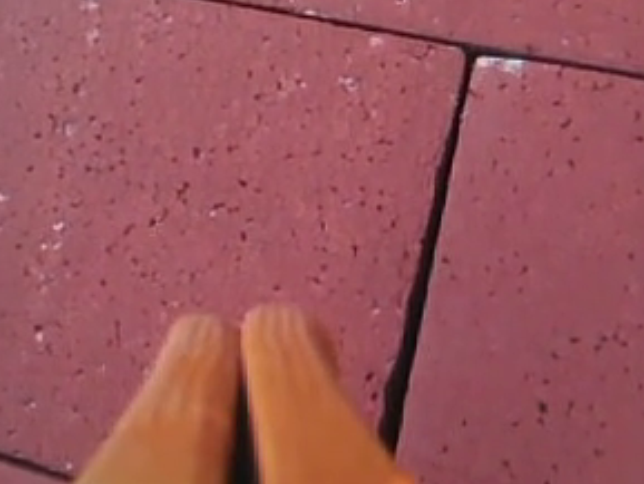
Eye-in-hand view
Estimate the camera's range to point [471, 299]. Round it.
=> 25 cm
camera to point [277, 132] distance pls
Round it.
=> 26 cm
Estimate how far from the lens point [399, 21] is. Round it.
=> 26 cm
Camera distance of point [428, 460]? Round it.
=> 25 cm
